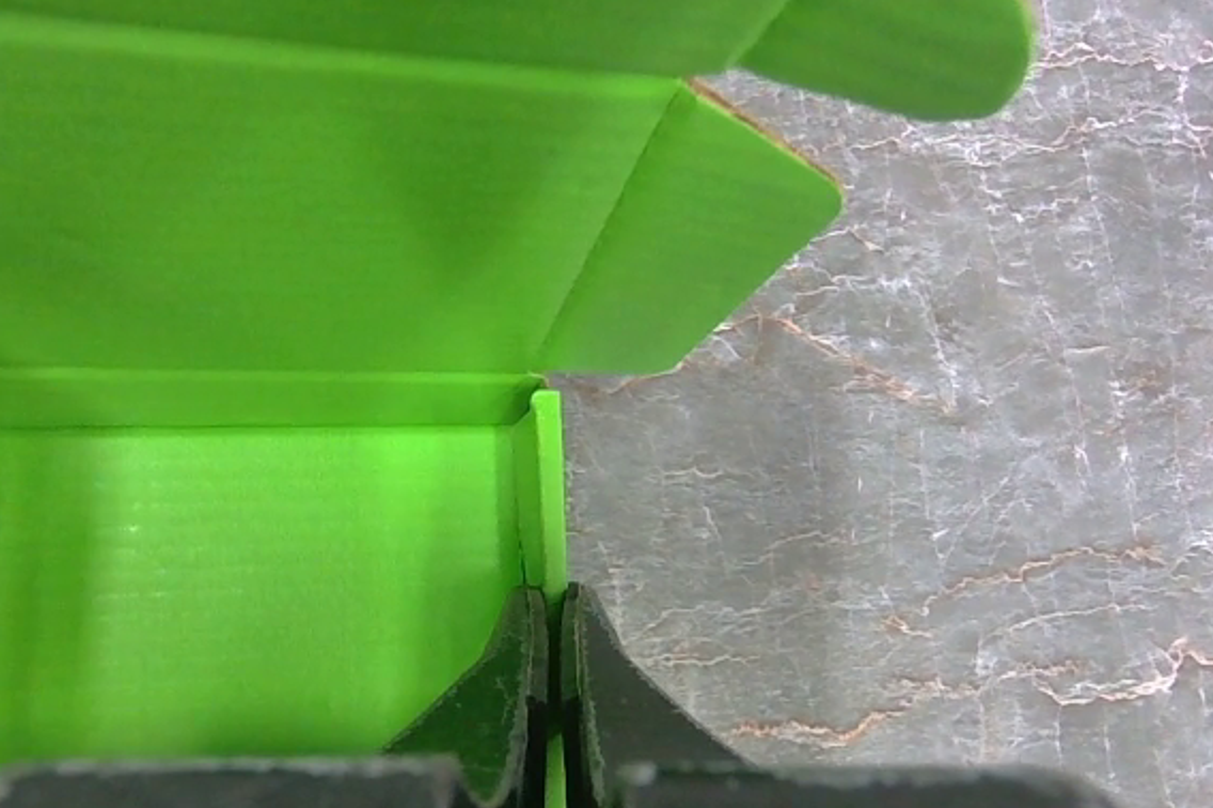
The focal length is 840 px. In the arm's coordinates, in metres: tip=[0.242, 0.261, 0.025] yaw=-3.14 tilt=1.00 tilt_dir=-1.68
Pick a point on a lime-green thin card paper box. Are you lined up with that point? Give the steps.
Lime-green thin card paper box: pixel (244, 261)
Spot straight below the gripper: (540, 609)
Gap right in the image ≈ -0.046 m
Gap up in the image ≈ 0.043 m
Image right, in the arm's axes = (cos(yaw), sin(yaw)) = (cos(-3.14), sin(-3.14)) = (-1.000, -0.002)
Image up, in the arm's axes = (-sin(yaw), cos(yaw)) = (0.002, -1.000)
Move = gap right × image right + gap up × image up = -0.046 × (-1.000, -0.002) + 0.043 × (0.002, -1.000) = (0.046, -0.043) m
Goal = tip + move = (0.242, 0.261) + (0.046, -0.043) = (0.288, 0.218) m
Distance to move = √(0.046² + (-0.043)²) = 0.063 m
Lined up (within 0.02 m)? 0.063 ≥ 0.02, so no
